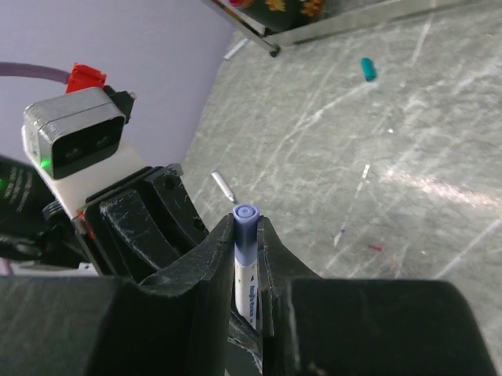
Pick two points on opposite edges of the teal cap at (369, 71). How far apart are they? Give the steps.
True size ≈ 3.3 cm
Edges: (365, 57), (372, 81)
Size in pixels = √((372 − 365)² + (81 − 57)²) = 25 px
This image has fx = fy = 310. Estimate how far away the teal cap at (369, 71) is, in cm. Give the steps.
Depth = focal length × true size ÷ size in pixels = 310 × 3.3 ÷ 25 = 40.9 cm
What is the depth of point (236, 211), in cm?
14.1
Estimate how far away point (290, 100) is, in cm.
49.5
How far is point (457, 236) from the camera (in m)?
0.27
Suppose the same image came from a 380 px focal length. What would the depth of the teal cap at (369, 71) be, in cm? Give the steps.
Depth = focal length × true size ÷ size in pixels = 380 × 3.3 ÷ 25 = 50.2 cm
